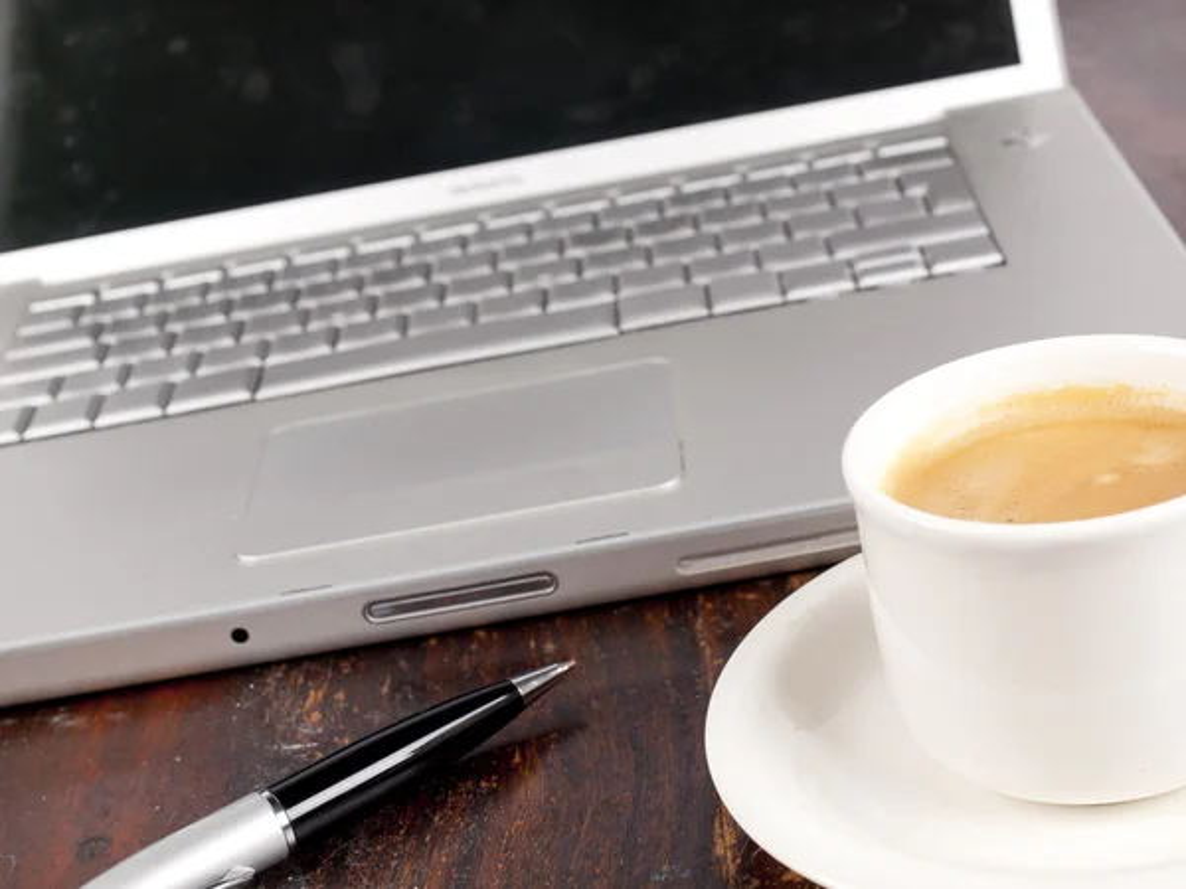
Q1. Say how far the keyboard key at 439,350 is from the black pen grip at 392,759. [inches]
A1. Approximately 6.2 inches.

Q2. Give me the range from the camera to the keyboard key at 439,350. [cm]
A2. It's roughly 59.7 centimetres from the lens.

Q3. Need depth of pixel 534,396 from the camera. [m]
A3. Estimated at 0.571 metres.

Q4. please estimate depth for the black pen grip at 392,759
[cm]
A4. Depth: 46.5 centimetres.

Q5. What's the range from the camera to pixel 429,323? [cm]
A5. Approximately 61.4 centimetres.

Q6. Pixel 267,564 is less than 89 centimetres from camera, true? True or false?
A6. True

